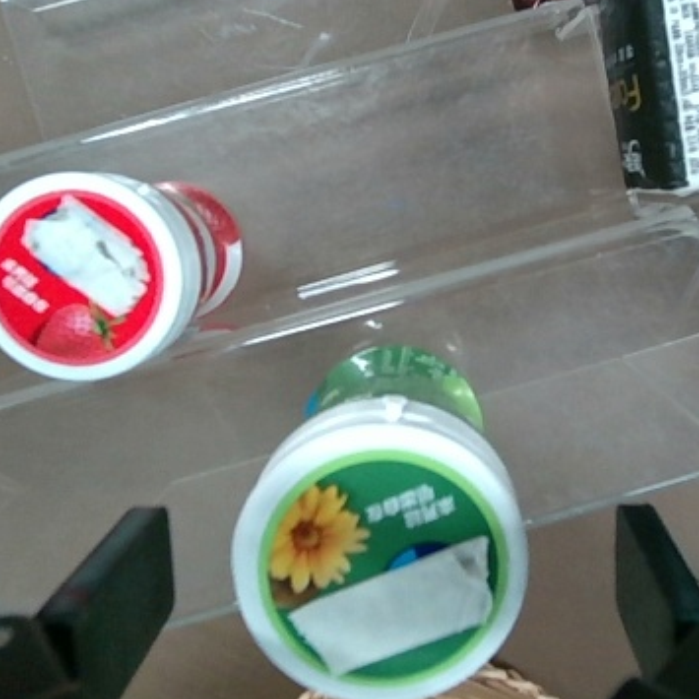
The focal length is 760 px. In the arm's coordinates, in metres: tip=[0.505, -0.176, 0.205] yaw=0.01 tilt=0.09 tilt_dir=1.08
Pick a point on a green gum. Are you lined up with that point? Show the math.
Green gum: at (381, 550)
Going straight down, the gripper lands at: (396, 513)
Error right in the image ≈ -0.002 m
Error up in the image ≈ 0.001 m
Image right, in the arm's axes = (cos(yaw), sin(yaw)) = (cos(0.01), sin(0.01)) = (1.000, 0.010)
Image up, in the arm's axes = (-sin(yaw), cos(yaw)) = (-0.010, 1.000)
Move = error right · image right + error up · image up = -0.002 · (1.000, 0.010) + 0.001 · (-0.010, 1.000) = (-0.002, 0.001) m
New position = tip + move = (0.505, -0.176) + (-0.002, 0.001) = (0.503, -0.175) m
Length of the move = √((-0.002)² + 0.001²) = 0.002 m
Lined up (within 0.02 m)? 0.002 < 0.02, so yes
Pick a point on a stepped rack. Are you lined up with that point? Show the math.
Stepped rack: at (398, 152)
Going straight down, the gripper lands at: (396, 513)
Error right in the image ≈ -0.002 m
Error up in the image ≈ 0.091 m
Image right, in the arm's axes = (cos(yaw), sin(yaw)) = (cos(0.01), sin(0.01)) = (1.000, 0.010)
Image up, in the arm's axes = (-sin(yaw), cos(yaw)) = (-0.010, 1.000)
Move = error right · image right + error up · image up = -0.002 · (1.000, 0.010) + 0.091 · (-0.010, 1.000) = (-0.003, 0.091) m
New position = tip + move = (0.505, -0.176) + (-0.003, 0.091) = (0.502, -0.085) m
Length of the move = √((-0.003)² + 0.091²) = 0.091 m
Lined up (within 0.02 m)? 0.091 ≥ 0.02, so no
